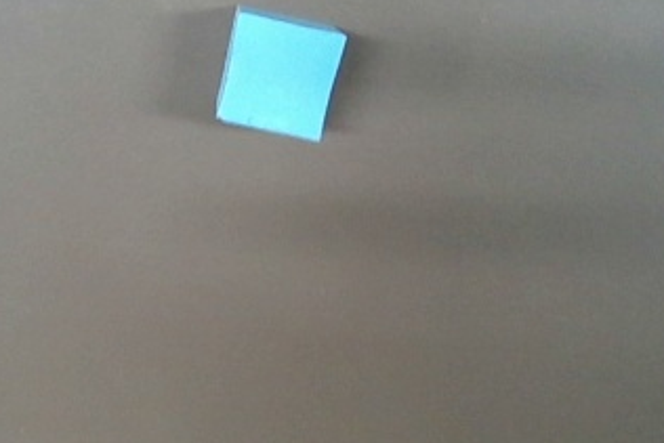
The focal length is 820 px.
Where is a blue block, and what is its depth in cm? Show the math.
Pixel: (282, 59)
Opposite edges: (268, 132), (292, 19)
Apparent size = √((292 - 268)² + (132 - 19)²) = 116 px
Actual size ≈ 6.3 cm
Depth = focal length · actual size / apparent size = 820 · 6.3 / 116 = 44.5 cm
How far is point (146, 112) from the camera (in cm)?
50.6
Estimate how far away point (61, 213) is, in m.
0.524
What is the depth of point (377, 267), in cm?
53.7
